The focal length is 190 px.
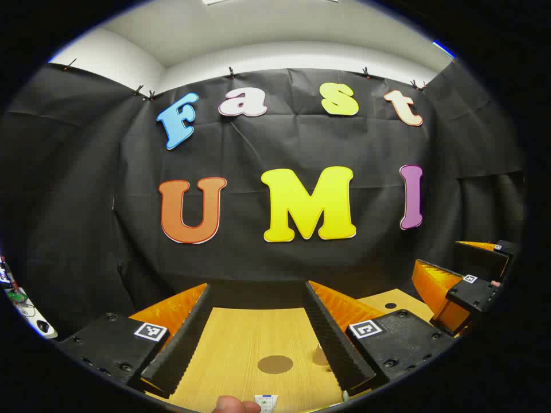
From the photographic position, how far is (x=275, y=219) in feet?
2.195

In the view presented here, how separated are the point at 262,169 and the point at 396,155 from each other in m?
0.594

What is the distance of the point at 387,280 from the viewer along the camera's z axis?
655mm

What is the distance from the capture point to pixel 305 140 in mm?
695

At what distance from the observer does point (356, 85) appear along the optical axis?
761 millimetres

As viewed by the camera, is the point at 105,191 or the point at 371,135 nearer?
the point at 105,191

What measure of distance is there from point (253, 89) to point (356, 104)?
0.515 meters

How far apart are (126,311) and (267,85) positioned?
4.667 feet

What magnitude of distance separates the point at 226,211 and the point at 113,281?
645 mm

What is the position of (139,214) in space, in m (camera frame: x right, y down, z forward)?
(-0.568, 0.034, 0.622)

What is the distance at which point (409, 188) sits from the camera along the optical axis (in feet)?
2.048

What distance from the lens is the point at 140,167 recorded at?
2.101ft

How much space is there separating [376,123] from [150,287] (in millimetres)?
1353

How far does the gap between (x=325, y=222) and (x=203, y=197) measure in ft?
1.568

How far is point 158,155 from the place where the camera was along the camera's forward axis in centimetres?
67.0

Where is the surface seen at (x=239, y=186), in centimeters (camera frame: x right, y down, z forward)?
(-13.5, -8.9, 68.4)

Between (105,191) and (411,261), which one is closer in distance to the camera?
(105,191)

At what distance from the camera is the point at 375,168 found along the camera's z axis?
690 millimetres

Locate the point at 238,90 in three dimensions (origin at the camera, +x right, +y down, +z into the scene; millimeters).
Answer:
(-160, -628, 702)

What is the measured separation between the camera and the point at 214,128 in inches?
27.35
